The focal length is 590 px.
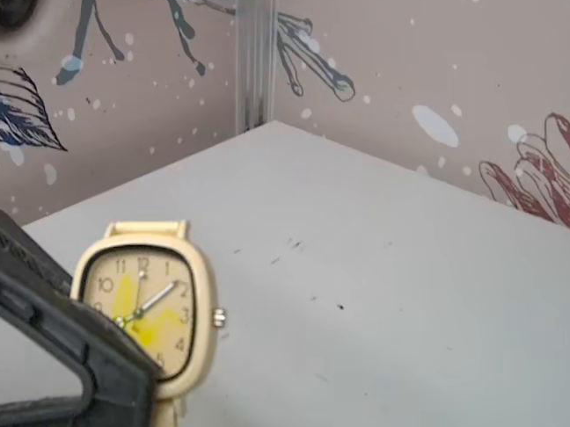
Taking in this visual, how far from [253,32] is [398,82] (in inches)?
8.73

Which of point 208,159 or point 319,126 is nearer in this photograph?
point 208,159

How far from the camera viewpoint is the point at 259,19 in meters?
0.871

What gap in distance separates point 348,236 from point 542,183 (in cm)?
21.7

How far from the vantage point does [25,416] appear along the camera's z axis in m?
0.117

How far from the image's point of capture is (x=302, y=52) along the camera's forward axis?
2.835ft

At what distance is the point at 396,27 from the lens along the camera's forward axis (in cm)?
76.6

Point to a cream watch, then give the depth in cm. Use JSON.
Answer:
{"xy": [150, 307], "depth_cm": 12.8}

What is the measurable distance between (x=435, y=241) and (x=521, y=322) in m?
0.123

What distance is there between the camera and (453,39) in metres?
0.728

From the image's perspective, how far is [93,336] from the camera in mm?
119

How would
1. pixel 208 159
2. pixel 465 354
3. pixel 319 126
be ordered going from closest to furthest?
pixel 465 354 → pixel 208 159 → pixel 319 126

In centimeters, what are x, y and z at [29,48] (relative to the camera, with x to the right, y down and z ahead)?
(-7.1, -4.3, 15.3)

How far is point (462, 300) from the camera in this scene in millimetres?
577

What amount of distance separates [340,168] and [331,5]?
7.94 inches

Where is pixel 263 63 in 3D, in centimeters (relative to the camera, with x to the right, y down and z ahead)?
(-4.1, -20.8, 90.3)

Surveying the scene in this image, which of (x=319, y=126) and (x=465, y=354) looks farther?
(x=319, y=126)

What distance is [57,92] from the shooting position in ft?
2.253
